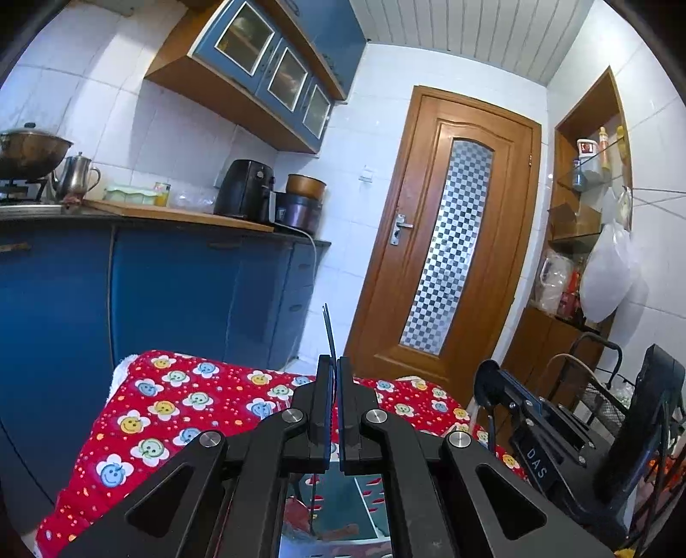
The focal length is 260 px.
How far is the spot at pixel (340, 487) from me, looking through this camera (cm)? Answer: 15.6 centimetres.
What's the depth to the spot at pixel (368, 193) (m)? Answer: 1.459 metres.
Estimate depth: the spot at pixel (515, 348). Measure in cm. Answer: 112.7 centimetres.
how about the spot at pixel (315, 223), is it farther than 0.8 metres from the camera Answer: Yes.
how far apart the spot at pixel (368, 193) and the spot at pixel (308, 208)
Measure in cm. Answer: 37.3 centimetres.
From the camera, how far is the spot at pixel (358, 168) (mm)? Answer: 1455 millimetres.
